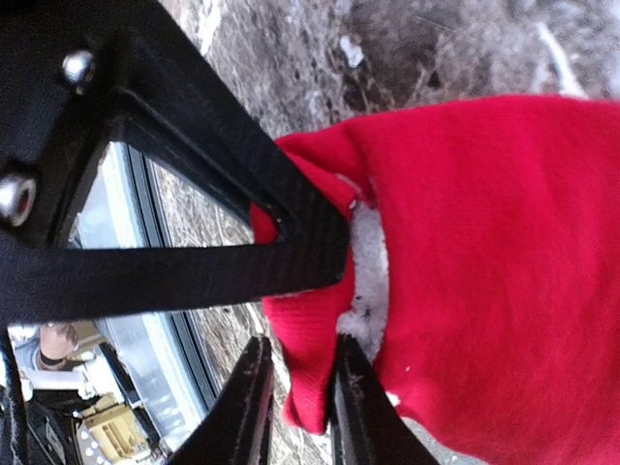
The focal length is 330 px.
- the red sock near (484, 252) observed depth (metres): 0.053
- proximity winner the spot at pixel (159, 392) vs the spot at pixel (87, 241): spot at pixel (159, 392)
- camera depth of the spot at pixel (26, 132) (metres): 0.035
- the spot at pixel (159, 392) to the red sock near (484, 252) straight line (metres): 0.412
